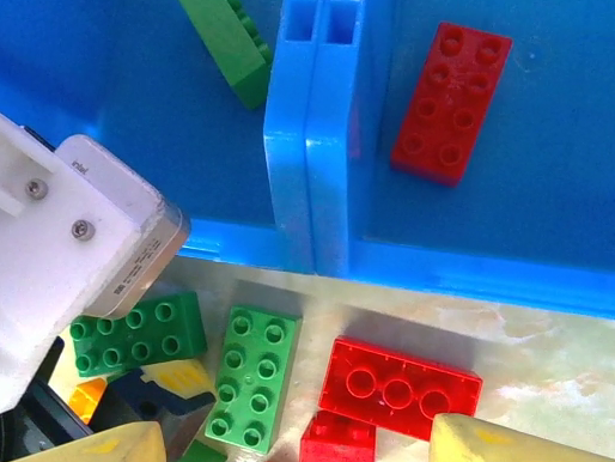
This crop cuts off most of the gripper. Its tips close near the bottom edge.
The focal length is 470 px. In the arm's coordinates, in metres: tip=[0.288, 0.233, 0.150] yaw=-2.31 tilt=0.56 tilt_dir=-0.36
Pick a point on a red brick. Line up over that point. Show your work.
Red brick: at (452, 103)
Spot straight below the gripper: (355, 360)
Gap right in the image ≈ 0.046 m
Gap up in the image ≈ 0.110 m
Image right, in the arm's axes = (cos(yaw), sin(yaw)) = (cos(-2.31), sin(-2.31)) = (-0.674, -0.739)
Image up, in the arm's axes = (-sin(yaw), cos(yaw)) = (0.739, -0.674)
Move = gap right × image right + gap up × image up = 0.046 × (-0.674, -0.739) + 0.110 × (0.739, -0.674) = (0.050, -0.108) m
Target = tip + move = (0.288, 0.233) + (0.050, -0.108) = (0.338, 0.125) m
Length of the move = √(0.050² + (-0.108)²) = 0.119 m
Lined up before the move (within 0.02 m)? 0.119 ≥ 0.02, so no
